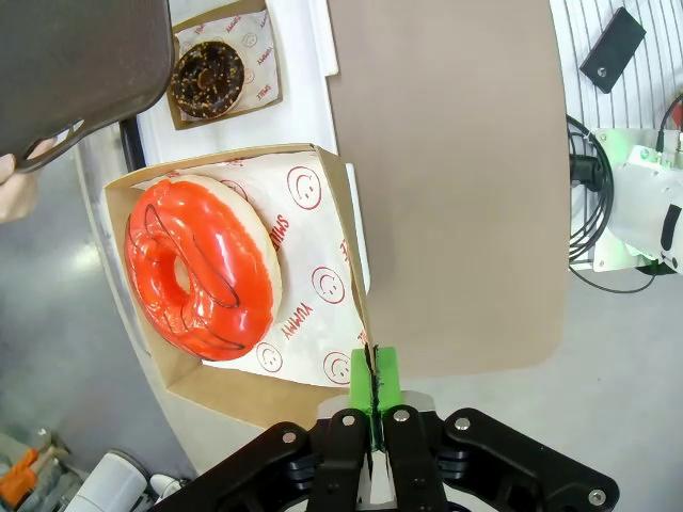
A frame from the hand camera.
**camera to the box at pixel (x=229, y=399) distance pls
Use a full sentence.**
The camera sees the box at pixel (x=229, y=399) at a depth of 209 millimetres.

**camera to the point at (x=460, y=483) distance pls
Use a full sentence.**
The camera sees the point at (x=460, y=483) at a depth of 98 millimetres.

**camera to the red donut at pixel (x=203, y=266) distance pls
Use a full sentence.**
The camera sees the red donut at pixel (x=203, y=266) at a depth of 151 millimetres.

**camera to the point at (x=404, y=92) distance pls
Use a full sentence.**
The camera sees the point at (x=404, y=92) at a depth of 397 millimetres.

